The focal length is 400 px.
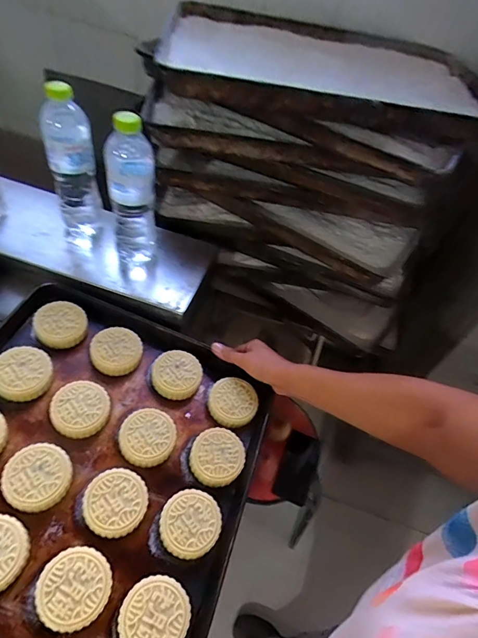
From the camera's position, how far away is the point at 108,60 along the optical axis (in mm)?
1162

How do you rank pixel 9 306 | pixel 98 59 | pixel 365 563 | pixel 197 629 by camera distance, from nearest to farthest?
1. pixel 197 629
2. pixel 9 306
3. pixel 98 59
4. pixel 365 563

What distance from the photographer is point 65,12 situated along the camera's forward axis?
1084 mm

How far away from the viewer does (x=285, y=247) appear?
2.679 feet

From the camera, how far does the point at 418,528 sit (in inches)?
52.98

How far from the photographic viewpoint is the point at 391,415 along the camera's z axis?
1.461 feet

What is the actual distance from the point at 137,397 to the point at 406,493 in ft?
3.829

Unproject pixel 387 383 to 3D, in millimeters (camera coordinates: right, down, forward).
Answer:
(169, 73, 458)

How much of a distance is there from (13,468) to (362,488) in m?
1.217

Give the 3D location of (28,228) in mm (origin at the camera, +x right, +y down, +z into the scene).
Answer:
(-360, -155, 688)

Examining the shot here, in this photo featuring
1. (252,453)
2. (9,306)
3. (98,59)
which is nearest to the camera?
(252,453)

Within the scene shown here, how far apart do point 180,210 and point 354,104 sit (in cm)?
38.0

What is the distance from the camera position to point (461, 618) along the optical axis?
0.230 m

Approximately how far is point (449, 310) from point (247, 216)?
50.9 cm

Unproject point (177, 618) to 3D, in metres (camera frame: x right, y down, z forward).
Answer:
(-0.064, 0.312, 0.419)

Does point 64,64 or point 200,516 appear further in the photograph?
point 64,64

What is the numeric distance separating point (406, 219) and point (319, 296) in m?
0.242

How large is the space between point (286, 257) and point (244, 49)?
18.58 inches

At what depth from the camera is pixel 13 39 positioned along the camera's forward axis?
3.829 ft

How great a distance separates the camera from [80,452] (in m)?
0.514

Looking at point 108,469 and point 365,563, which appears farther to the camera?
point 365,563

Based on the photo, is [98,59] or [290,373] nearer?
[290,373]

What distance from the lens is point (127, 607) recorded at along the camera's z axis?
1.359 feet
